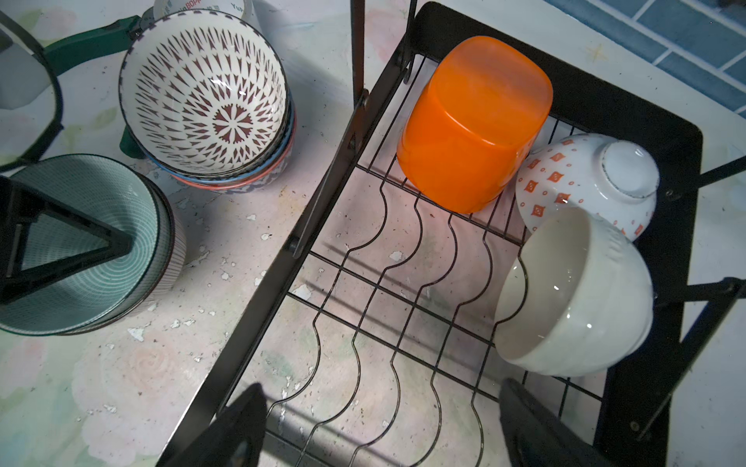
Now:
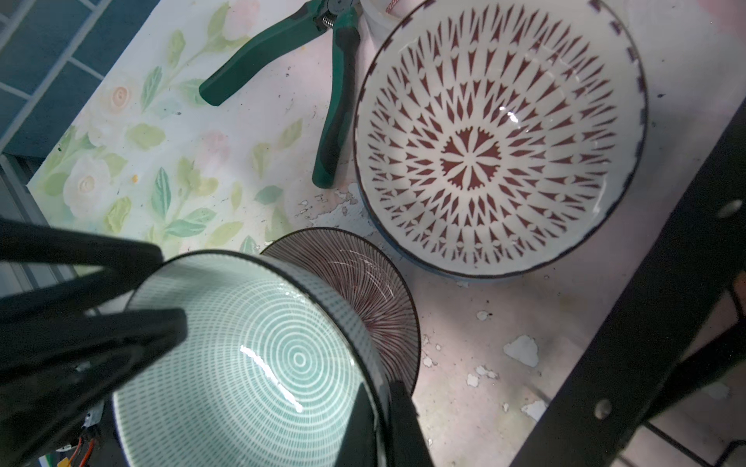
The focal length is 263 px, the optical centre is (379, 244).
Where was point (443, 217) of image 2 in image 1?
[213, 158]
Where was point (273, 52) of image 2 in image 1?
[88, 53]
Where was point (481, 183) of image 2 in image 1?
[242, 139]
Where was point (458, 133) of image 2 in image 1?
[223, 107]
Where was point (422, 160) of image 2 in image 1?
[198, 123]
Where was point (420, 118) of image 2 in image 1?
[191, 95]
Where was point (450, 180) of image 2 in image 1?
[221, 137]
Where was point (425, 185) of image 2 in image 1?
[201, 139]
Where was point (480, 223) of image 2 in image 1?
[238, 161]
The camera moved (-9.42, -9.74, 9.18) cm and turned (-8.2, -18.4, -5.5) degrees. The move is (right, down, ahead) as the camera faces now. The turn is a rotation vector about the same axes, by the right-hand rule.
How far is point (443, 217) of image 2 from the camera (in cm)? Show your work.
Same point in image 1: (213, 158)
Lens distortion: small
With the camera's turn undone = (213, 158) rotated by (8.2, 18.4, 5.5) degrees = (318, 117)
Disparity in x = 318 - 443 = -125 px
Pixels from centre = 318 - 379 = -61 px
Depth = (focal length * move right - pixels from centre * move ahead) / disparity = (263 * (-9.42) - (-61) * 9.18) / (-125) = (-2477.46 - (-559.98)) / (-125) = -1917.48 / (-125) = 15.3 cm
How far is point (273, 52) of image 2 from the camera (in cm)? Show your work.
Same point in image 1: (88, 53)
Lens distortion: small, but non-square pixels can throw off triangulation
Depth ≈ 24.1 cm
